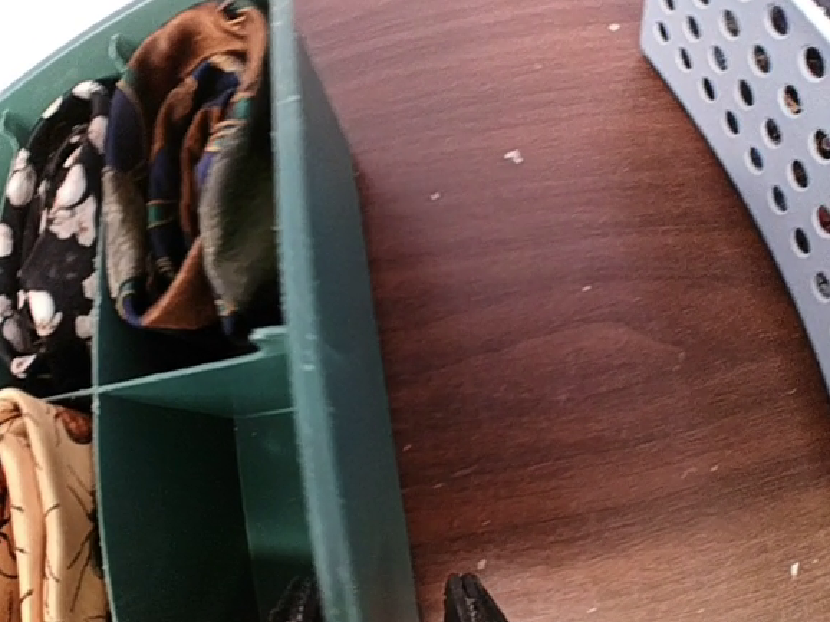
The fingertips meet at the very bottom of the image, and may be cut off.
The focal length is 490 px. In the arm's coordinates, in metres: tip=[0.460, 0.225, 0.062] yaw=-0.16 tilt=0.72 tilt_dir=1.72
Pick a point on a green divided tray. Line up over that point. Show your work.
Green divided tray: at (247, 471)
Spot straight below the gripper: (385, 597)
Gap right in the image ≈ -0.058 m
Gap up in the image ≈ 0.026 m
Image right, in the arm's axes = (cos(yaw), sin(yaw)) = (cos(-0.16), sin(-0.16)) = (0.987, -0.159)
Image up, in the arm's axes = (-sin(yaw), cos(yaw)) = (0.159, 0.987)
Move = gap right × image right + gap up × image up = -0.058 × (0.987, -0.159) + 0.026 × (0.159, 0.987) = (-0.053, 0.035) m
New position = tip + move = (0.460, 0.225) + (-0.053, 0.035) = (0.407, 0.260) m
Distance to move = √((-0.053)² + 0.035²) = 0.064 m
Lined up already (within 0.02 m)? 0.064 ≥ 0.02, so no
